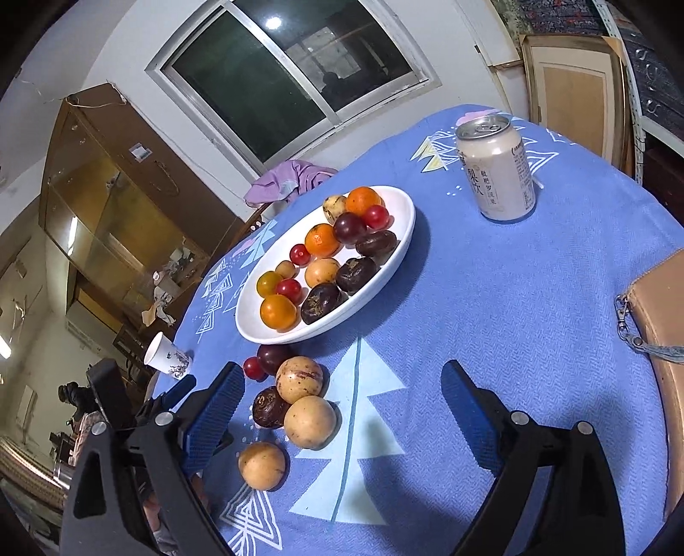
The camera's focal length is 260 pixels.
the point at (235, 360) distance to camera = 34.5 centimetres.
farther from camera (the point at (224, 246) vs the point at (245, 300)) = The point at (224, 246).
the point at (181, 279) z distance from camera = 136.9 centimetres.
